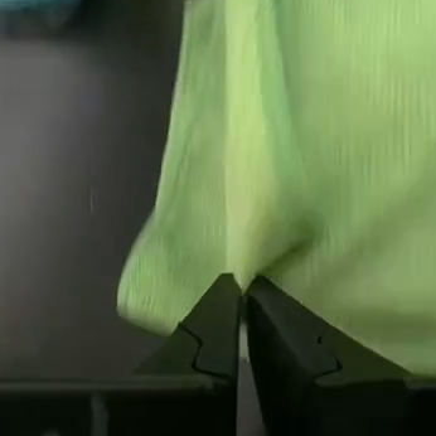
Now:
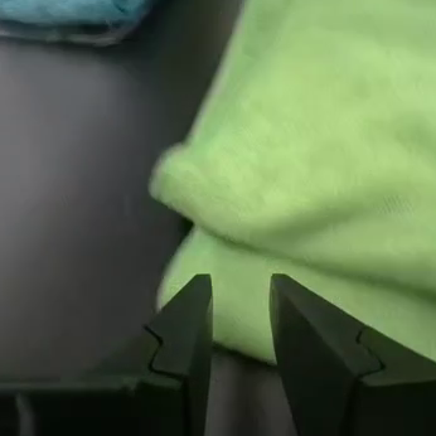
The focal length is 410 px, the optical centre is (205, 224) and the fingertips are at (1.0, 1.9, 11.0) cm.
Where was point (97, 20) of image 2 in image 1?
[37, 3]
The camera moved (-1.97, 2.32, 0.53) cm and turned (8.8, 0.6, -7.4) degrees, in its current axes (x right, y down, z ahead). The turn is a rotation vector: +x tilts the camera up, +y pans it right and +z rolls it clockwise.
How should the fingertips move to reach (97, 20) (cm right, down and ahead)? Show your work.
Same point in image 1: (37, 3)
Lens distortion: small
With the camera's turn undone = (37, 3) rotated by (-8.8, -0.6, 7.4) degrees = (68, 60)
Shift in y = 60 - 20 = 40 px
Pixels from centre = 60 - 224 = -164 px
Depth = (focal length * move down - pixels from centre * move ahead) / shift = (410 * 2.32 - (-164) * 0.53) / 40 = (951.2 - (-86.92)) / 40 = 1038.12 / 40 = 26.0 cm
Right of the camera = (x - centre x) * depth / focal length = (97 - 205) * 26.0 / 410 = -6.8 cm
Down from the camera = (y - centre y) * depth / focal length = (20 - 224) * 26.0 / 410 = -12.9 cm
From the fingertips = (right, down, depth) - fingertips = (-6.8, -12.9, 26.0) - (1.0, 1.9, 11.0) = (-7.8, -14.8, 15.0) cm
Between the fingers? no
